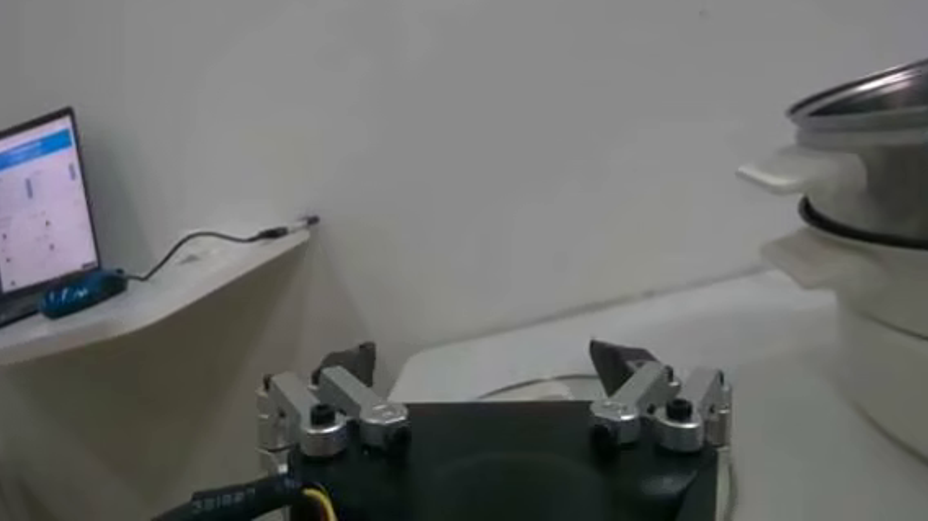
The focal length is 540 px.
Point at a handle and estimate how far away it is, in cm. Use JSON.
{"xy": [801, 169], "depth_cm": 31.0}
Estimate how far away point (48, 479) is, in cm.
89.4
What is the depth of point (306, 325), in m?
0.774
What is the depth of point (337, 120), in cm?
70.6
